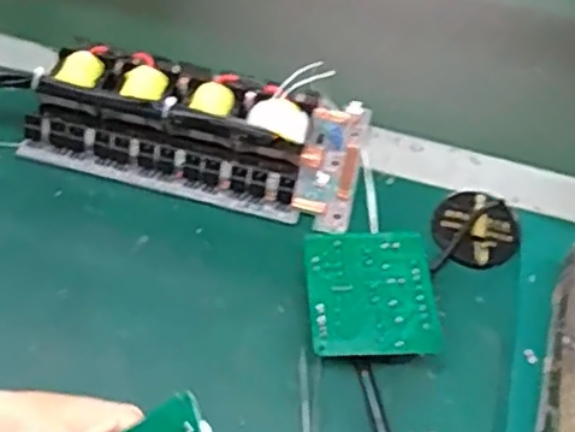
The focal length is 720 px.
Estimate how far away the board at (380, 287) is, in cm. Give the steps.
Endpoints: (307, 294), (435, 295)
Physical size ≈ 9.6 cm
Apparent size = √((435 − 307)² + (295 − 294)²) = 128 px
Depth = focal length × physical size ÷ apparent size = 720 × 9.6 ÷ 128 = 54.0 cm
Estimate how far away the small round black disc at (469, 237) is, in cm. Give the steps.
Endpoints: (430, 231), (520, 231)
Physical size ≈ 7.4 cm
Apparent size = 520 − 430 = 90 px
Depth = focal length × physical size ÷ apparent size = 720 × 7.4 ÷ 90 = 59.2 cm
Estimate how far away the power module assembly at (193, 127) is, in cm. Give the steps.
Endpoints: (28, 86), (361, 158)
Physical size ≈ 29.6 cm
Apparent size = √((361 − 28)² + (158 − 86)²) = 341 px
Depth = focal length × physical size ÷ apparent size = 720 × 29.6 ÷ 341 = 62.5 cm
